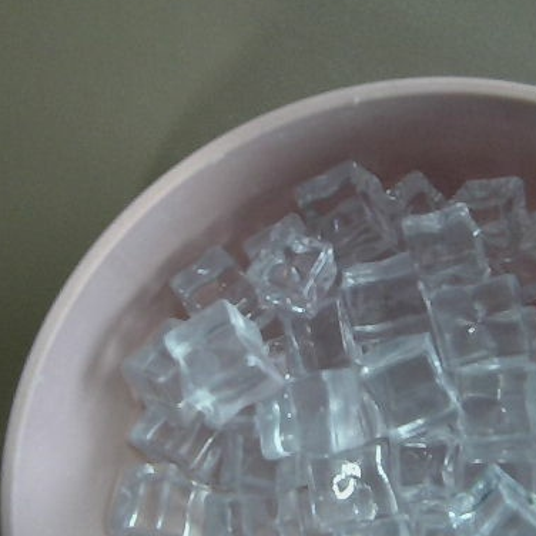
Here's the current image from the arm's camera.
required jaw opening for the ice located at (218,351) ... 0.025 m
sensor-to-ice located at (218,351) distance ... 0.174 m
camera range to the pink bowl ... 0.165 m
